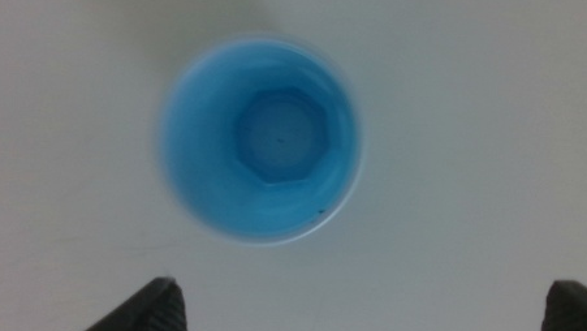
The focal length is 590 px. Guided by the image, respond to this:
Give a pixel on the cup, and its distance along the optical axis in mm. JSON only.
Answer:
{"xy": [260, 140], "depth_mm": 277}

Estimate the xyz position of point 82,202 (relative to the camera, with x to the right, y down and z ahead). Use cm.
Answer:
(-10.0, 1.8, 28.6)

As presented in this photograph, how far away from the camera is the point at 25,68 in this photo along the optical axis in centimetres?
28.5

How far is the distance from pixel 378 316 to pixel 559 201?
0.330 ft

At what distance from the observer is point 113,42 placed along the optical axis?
0.926 feet

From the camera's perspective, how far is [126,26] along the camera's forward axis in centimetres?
28.2

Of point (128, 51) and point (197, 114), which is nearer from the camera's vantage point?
point (197, 114)

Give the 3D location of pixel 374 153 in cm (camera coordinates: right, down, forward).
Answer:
(3.8, -0.6, 27.6)

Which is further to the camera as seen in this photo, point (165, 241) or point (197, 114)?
point (165, 241)

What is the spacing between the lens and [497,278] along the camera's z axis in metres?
0.274

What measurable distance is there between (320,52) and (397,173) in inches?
2.65

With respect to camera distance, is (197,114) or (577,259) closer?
(197,114)

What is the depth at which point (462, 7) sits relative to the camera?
10.65 inches

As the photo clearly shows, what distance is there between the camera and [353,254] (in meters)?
0.279

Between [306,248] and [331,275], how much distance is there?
0.018 metres

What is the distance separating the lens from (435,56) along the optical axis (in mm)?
272

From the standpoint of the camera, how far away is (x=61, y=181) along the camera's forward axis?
286 millimetres

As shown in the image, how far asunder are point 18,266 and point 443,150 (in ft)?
0.686
